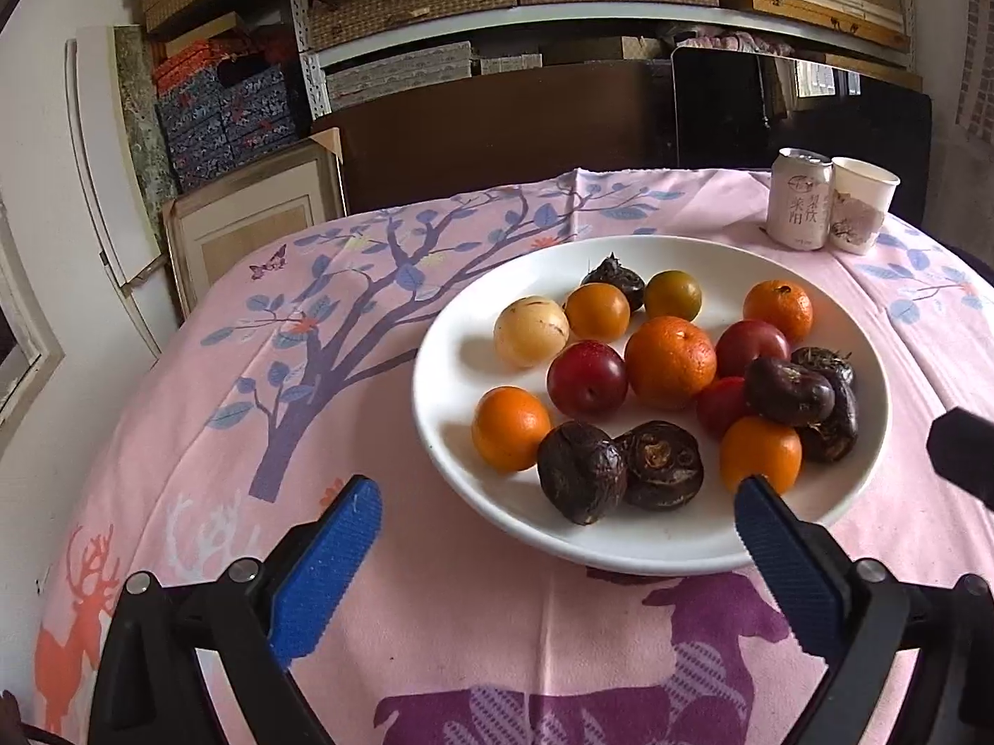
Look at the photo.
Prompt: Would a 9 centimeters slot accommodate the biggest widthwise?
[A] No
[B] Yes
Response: [B]

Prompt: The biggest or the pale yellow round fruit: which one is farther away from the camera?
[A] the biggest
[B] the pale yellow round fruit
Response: [B]

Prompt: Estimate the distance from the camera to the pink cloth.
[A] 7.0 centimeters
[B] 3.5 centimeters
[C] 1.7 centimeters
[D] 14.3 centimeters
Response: [D]

